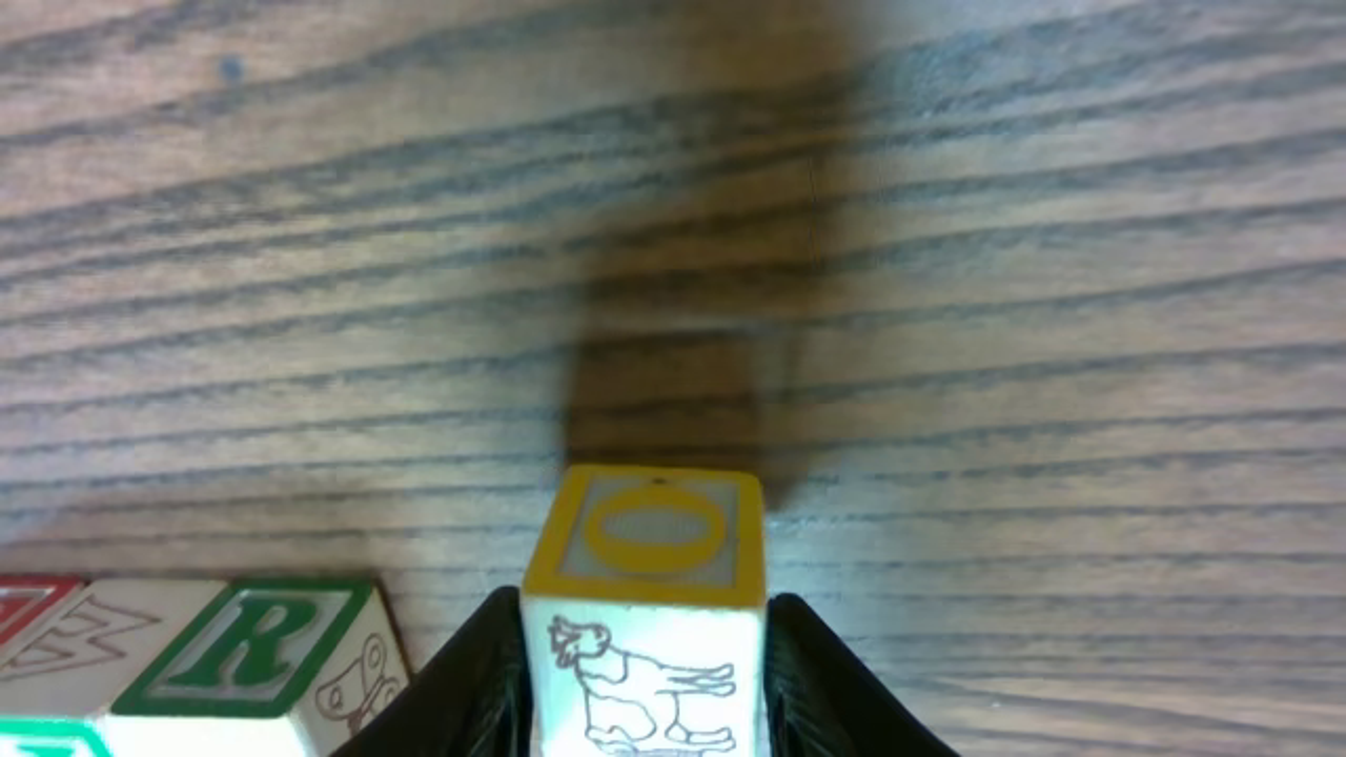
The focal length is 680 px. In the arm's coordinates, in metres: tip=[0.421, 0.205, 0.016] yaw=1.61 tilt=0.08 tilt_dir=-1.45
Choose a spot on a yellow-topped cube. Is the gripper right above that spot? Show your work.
Yellow-topped cube: pixel (640, 551)
Where the gripper would land: (665, 625)
Offset right in the picture ≈ -0.002 m
Offset up in the picture ≈ 0.014 m
Picture right, in the arm's axes = (cos(yaw), sin(yaw)) = (cos(1.61), sin(1.61)) = (-0.039, 0.999)
Picture up, in the arm's axes = (-sin(yaw), cos(yaw)) = (-0.999, -0.039)
Move = offset right * picture right + offset up * picture up = -0.002 * (-0.039, 0.999) + 0.014 * (-0.999, -0.039) = (-0.014, -0.003) m
Target = tip + move = (0.421, 0.205) + (-0.014, -0.003) = (0.407, 0.202) m
Distance to move = sqrt((-0.014)^2 + (-0.003)^2) = 0.014 m
Lined up (within 0.02 m)? 0.014 < 0.02, so yes
